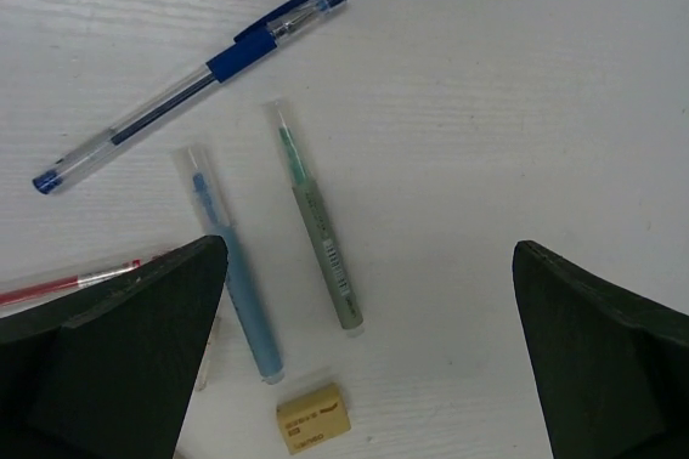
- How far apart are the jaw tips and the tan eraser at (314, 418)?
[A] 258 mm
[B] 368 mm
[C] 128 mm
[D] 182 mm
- [C] 128 mm
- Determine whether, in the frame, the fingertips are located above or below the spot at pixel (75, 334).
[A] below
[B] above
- [B] above
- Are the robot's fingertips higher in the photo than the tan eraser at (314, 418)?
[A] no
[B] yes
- [B] yes
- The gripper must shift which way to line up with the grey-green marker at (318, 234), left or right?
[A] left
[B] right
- [A] left
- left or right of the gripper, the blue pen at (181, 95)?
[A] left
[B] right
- [A] left
